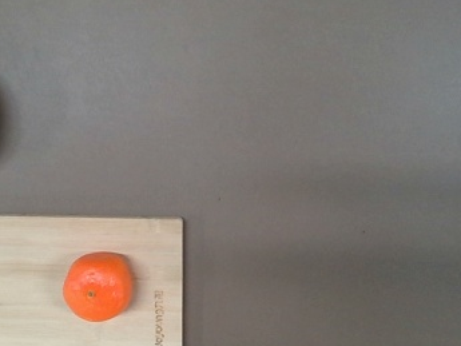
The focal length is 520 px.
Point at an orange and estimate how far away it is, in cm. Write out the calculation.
Position in the image: (98, 283)
Endpoints: (98, 251), (98, 321)
Size in the image = 321 − 251 = 70 px
Physical size ≈ 7.5 cm
Depth = focal length × physical size ÷ size in the image = 520 × 7.5 ÷ 70 = 55.7 cm
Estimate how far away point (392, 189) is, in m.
0.576
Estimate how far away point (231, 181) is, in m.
0.587
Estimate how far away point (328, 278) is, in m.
0.597
